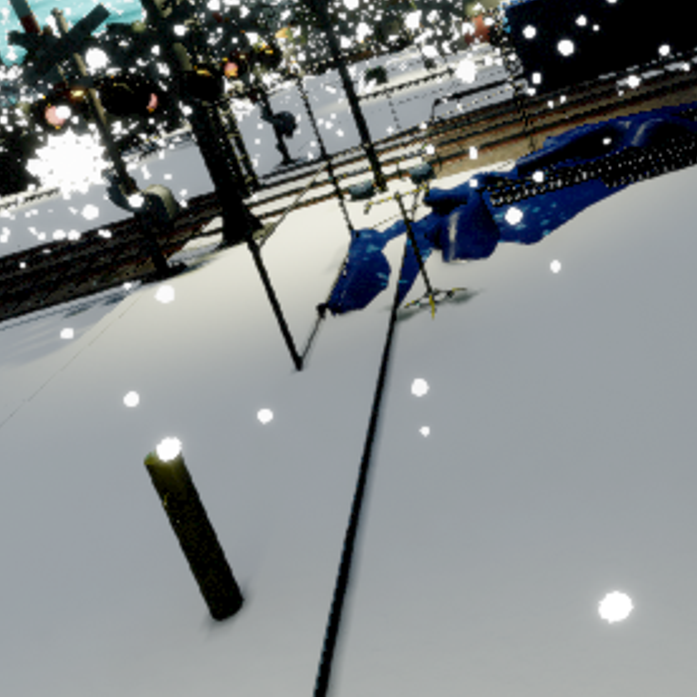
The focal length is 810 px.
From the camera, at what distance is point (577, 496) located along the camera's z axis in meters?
5.68

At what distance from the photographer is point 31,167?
27.9 ft

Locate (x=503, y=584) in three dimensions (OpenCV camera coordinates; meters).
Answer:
(0.99, 1.40, 5.24)

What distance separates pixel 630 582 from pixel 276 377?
533cm

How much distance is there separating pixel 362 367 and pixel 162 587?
302 centimetres

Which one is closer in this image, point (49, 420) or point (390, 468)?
point (390, 468)

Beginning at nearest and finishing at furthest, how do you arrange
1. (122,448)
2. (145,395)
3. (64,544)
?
(64,544)
(122,448)
(145,395)

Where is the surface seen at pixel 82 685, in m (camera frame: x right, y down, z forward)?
(-1.51, 1.94, 5.89)

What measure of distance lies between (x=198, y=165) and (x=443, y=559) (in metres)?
35.5

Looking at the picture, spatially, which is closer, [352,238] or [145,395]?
[145,395]

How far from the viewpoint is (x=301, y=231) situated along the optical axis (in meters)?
16.2

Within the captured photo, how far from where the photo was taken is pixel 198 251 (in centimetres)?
1778

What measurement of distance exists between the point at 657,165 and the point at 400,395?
6545 mm

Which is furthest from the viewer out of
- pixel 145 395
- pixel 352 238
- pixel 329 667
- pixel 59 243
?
pixel 59 243

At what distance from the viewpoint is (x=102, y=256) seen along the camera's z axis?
21567 millimetres

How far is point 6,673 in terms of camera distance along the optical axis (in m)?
6.41

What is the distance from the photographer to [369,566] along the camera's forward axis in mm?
5994

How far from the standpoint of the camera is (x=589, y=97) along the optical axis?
1862 cm

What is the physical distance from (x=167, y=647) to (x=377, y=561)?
135 cm

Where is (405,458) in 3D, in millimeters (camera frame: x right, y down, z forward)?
(523, 860, 7080)

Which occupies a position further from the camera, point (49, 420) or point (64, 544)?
point (49, 420)

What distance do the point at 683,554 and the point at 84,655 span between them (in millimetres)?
3879

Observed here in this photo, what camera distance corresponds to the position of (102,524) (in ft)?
25.7
